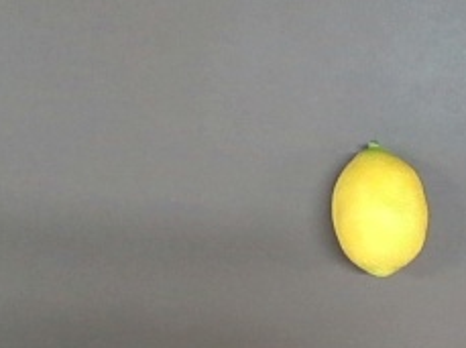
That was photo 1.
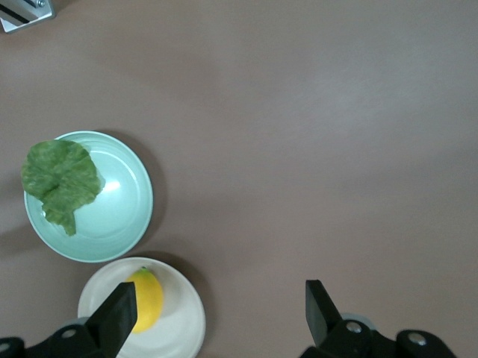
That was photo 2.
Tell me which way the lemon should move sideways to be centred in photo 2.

right

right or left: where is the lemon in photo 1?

right

